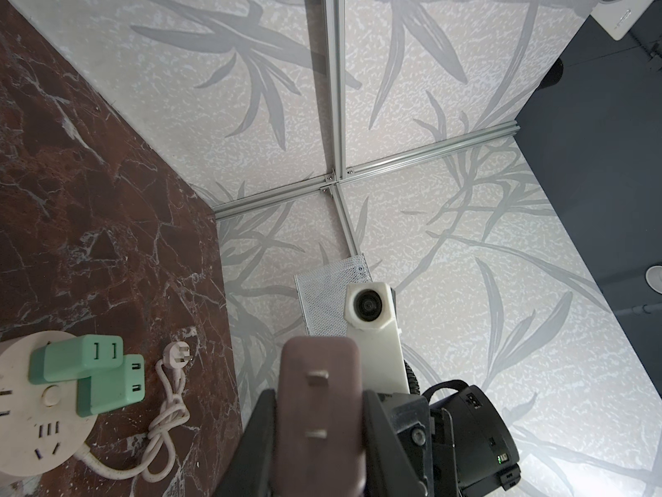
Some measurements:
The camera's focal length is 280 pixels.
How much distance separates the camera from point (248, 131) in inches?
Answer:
24.5
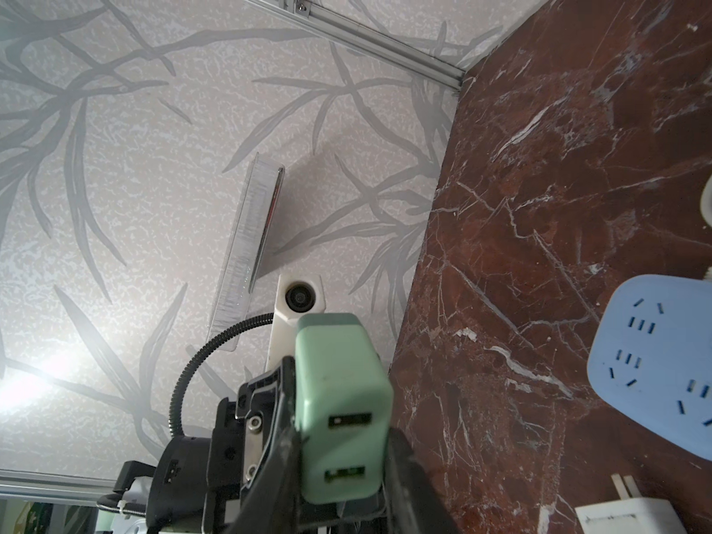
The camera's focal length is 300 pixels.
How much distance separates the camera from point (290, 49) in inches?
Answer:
25.2
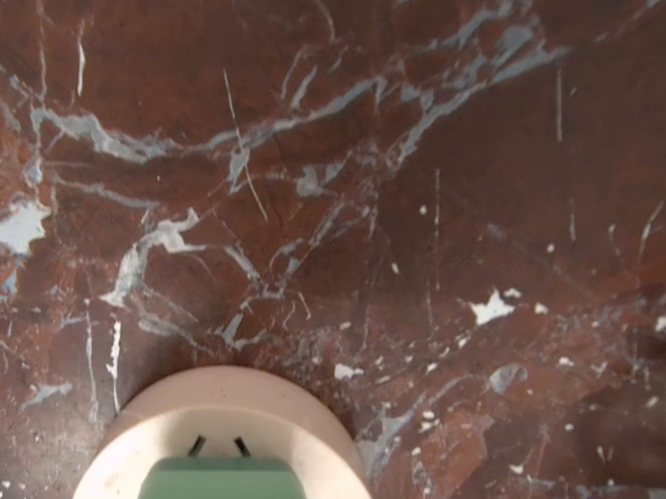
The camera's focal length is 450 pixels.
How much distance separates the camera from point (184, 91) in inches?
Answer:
5.5
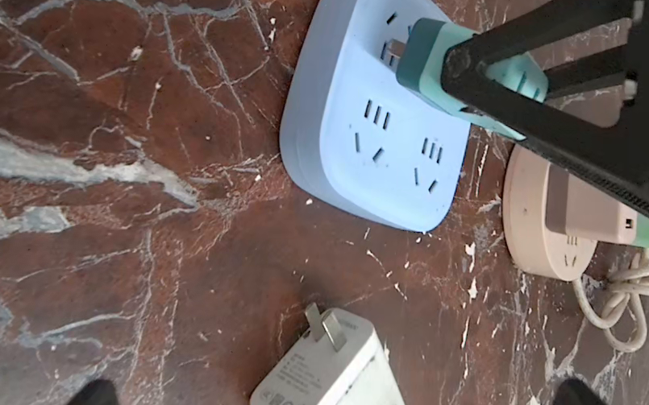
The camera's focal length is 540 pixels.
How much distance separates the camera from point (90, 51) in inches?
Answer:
6.9
